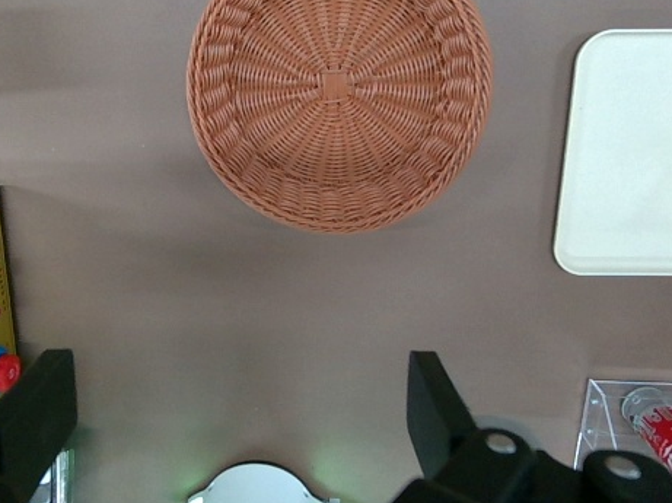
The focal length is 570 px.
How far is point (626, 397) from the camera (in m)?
0.67
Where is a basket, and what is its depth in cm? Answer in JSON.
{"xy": [340, 64], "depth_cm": 57.6}
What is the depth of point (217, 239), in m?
0.65
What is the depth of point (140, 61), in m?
0.60
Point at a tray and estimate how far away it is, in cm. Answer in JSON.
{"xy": [655, 91], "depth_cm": 57.7}
